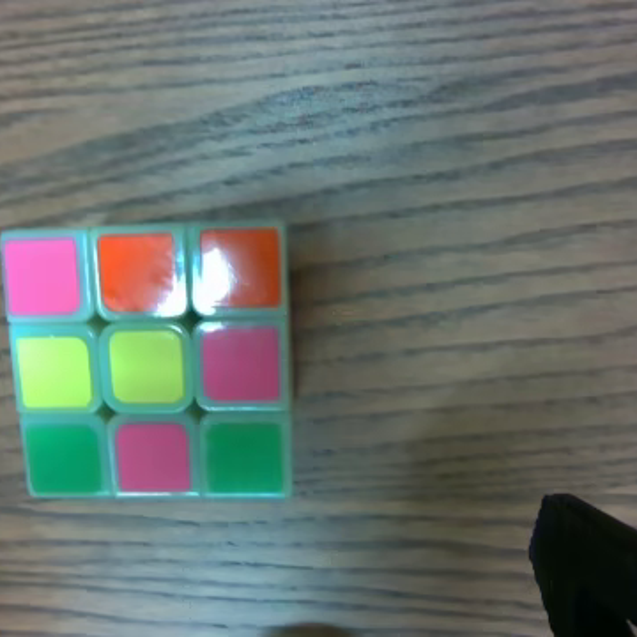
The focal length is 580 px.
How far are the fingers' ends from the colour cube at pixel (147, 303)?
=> 1.8 in
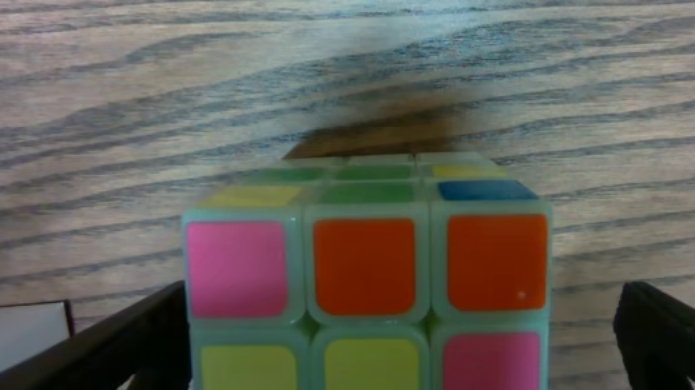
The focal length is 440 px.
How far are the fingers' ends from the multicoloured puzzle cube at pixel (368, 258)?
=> 1.5 in
